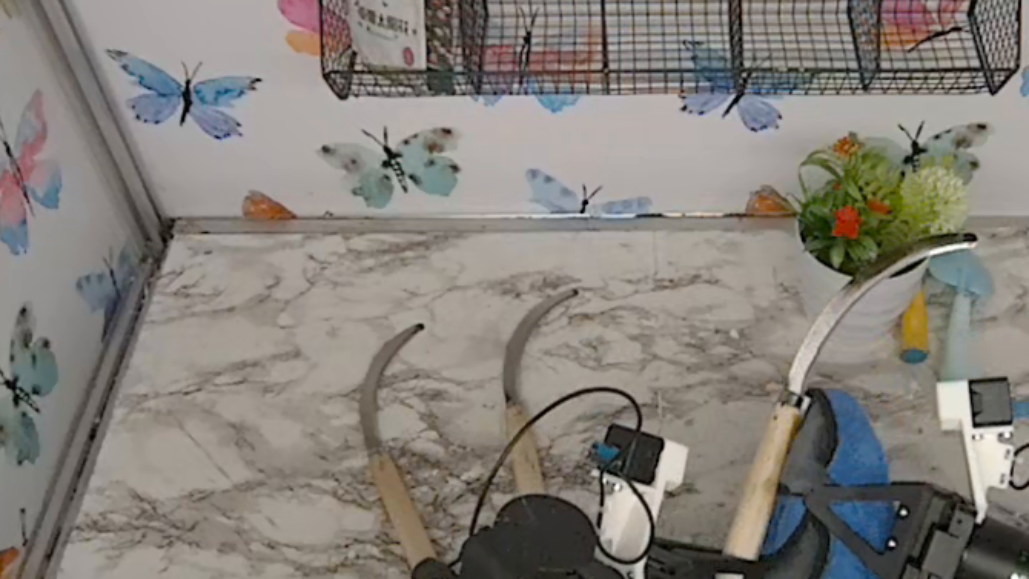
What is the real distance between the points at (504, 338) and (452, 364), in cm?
5.8
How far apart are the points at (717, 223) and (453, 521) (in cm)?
45.4
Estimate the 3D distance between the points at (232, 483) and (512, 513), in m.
0.501
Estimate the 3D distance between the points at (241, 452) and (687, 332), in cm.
43.2
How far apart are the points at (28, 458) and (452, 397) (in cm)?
38.7
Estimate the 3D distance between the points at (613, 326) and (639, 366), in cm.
5.4
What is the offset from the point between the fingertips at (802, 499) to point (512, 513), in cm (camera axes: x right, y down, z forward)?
-17.6, -1.1, -12.8
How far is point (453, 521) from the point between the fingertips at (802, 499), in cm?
36.8
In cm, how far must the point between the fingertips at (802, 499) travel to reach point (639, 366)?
38.2
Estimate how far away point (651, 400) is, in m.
1.090
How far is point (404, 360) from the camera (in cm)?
112.1
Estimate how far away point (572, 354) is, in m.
1.121
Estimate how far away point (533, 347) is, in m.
1.129
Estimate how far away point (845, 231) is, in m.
1.023
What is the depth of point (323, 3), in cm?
90.6
